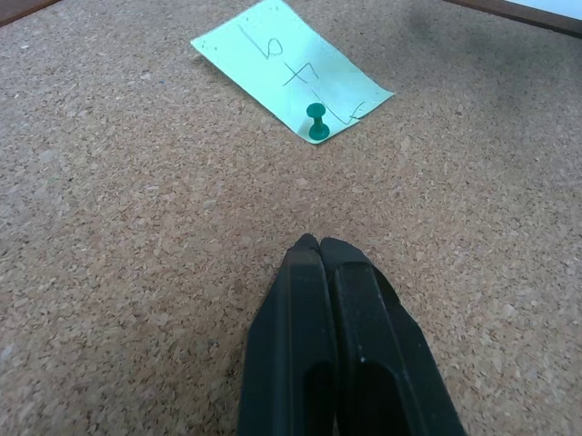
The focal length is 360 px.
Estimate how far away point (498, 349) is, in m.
0.09
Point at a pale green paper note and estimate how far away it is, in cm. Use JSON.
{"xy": [265, 49], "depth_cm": 15.5}
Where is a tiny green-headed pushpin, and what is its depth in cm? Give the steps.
Position in the image: (316, 109)
Opposite edges: (316, 102), (320, 140)
Apparent span = sqrt((320 - 316)**2 + (140 - 102)**2) = 38 px
Physical span ~ 1.4 cm
Distance = focal length * physical span / apparent span = 360 * 1.4 / 38 = 13.3 cm
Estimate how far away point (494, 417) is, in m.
0.08
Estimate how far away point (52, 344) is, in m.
0.09
